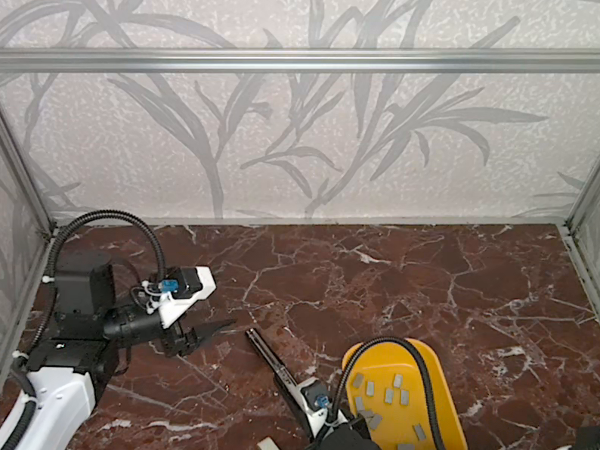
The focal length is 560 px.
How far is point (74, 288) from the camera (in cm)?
62.0
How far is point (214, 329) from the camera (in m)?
0.726
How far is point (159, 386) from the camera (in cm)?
98.5
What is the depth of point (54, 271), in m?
0.620
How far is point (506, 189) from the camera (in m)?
1.226
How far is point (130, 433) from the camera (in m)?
0.931
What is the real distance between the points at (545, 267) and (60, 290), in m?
0.966
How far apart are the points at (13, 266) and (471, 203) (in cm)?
100.3
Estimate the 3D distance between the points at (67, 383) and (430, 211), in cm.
92.9
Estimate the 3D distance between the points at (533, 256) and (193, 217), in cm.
75.3
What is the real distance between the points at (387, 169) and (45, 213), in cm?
75.4
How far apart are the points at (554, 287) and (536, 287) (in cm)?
3.7
